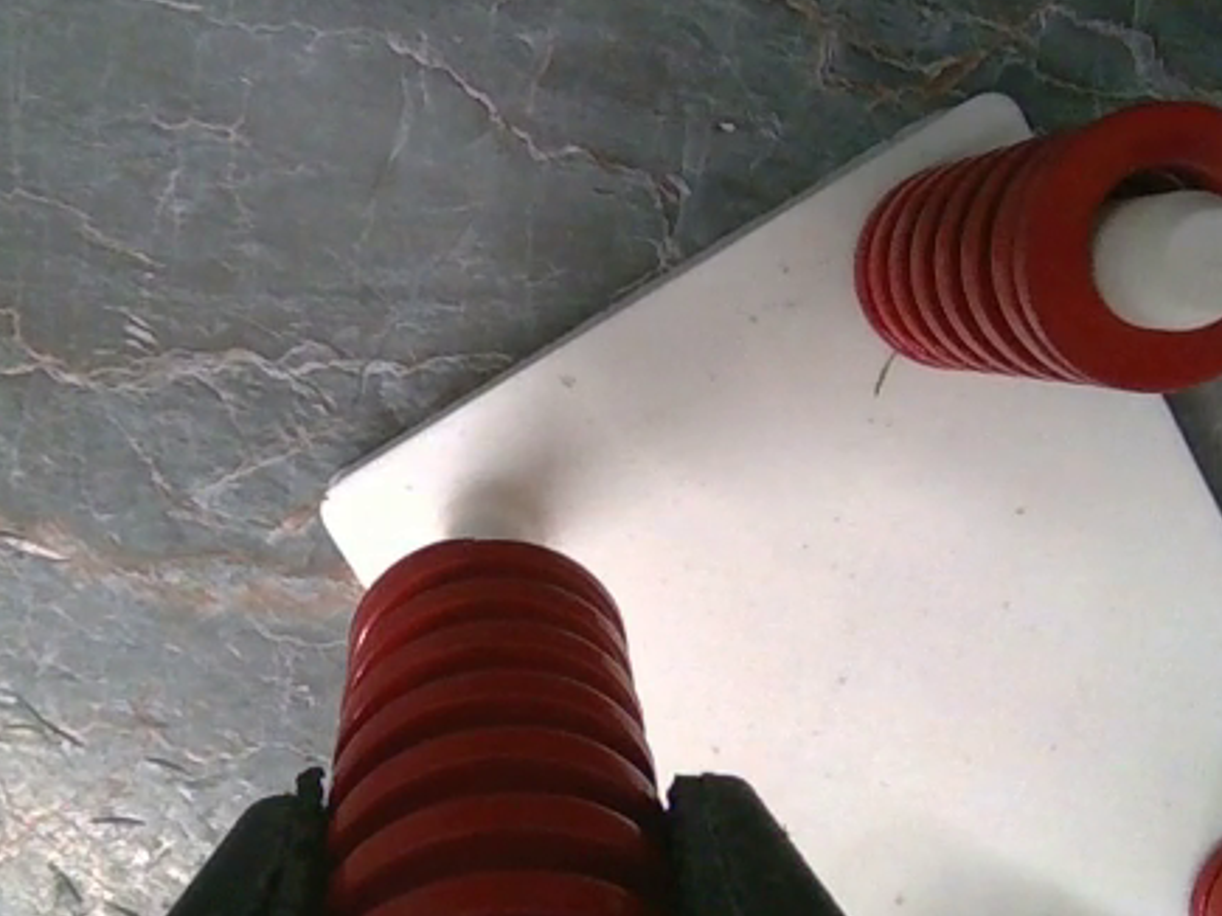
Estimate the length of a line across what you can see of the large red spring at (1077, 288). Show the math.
True span ~ 2.6 cm
Endpoints: (1077, 130), (1077, 380)
Span in pixels = 380 - 130 = 250 px
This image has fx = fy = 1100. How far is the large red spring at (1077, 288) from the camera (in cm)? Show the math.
Distance from the camera = focal length * true span / span in pixels = 1100 * 2.6 / 250 = 11.4 cm
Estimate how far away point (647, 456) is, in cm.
16.6
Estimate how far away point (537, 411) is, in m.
0.16
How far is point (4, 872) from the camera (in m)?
0.19
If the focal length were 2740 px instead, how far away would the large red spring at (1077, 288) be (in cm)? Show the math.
Distance from the camera = focal length * true span / span in pixels = 2740 * 2.6 / 250 = 28.5 cm
